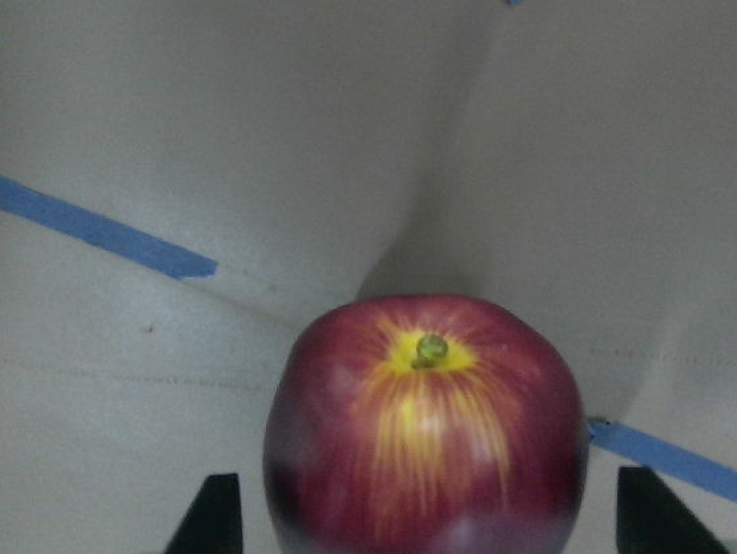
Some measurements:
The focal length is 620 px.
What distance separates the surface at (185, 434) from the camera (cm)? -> 20.2
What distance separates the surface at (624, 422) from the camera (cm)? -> 18.1
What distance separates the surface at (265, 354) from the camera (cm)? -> 19.0
